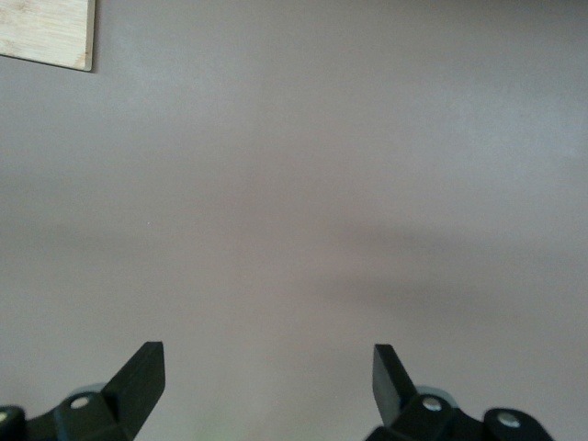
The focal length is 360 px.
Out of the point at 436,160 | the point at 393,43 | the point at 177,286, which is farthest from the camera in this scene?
the point at 177,286

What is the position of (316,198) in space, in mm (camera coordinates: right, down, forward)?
(31, -35, 542)

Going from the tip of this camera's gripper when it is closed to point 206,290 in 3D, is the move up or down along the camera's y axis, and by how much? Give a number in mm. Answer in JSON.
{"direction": "down", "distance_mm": 51}

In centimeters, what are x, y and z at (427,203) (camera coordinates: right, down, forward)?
(20.2, -2.8, 54.5)

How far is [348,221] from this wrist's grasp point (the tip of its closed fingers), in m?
0.402

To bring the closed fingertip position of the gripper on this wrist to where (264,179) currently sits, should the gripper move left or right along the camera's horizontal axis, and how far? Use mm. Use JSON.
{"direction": "left", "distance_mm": 38}

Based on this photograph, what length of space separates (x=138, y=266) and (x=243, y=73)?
339mm

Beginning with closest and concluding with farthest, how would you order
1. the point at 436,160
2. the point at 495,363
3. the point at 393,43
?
the point at 393,43 < the point at 436,160 < the point at 495,363

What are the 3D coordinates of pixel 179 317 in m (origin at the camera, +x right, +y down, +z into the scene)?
(-0.192, 0.157, 0.584)

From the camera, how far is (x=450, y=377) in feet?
2.016

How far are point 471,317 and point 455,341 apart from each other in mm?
50

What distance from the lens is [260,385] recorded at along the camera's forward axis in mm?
615

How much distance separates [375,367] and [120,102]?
1.694 feet

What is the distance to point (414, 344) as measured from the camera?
1.967 feet

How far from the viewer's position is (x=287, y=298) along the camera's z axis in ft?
1.898

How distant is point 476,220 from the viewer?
1.811ft

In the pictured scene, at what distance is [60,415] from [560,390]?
2.562 feet

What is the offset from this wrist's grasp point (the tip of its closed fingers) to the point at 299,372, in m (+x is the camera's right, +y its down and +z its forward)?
(0.017, 0.200, 0.446)

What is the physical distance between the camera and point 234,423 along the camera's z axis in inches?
24.91

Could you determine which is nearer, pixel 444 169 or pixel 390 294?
pixel 444 169

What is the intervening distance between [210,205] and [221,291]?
0.466 feet

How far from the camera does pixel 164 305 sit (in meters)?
0.579

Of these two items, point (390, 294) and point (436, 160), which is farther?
point (390, 294)

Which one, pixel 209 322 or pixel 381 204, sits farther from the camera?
pixel 209 322

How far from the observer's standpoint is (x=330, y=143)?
52.3cm

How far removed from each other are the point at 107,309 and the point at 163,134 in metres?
0.301

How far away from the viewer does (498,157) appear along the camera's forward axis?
530 millimetres
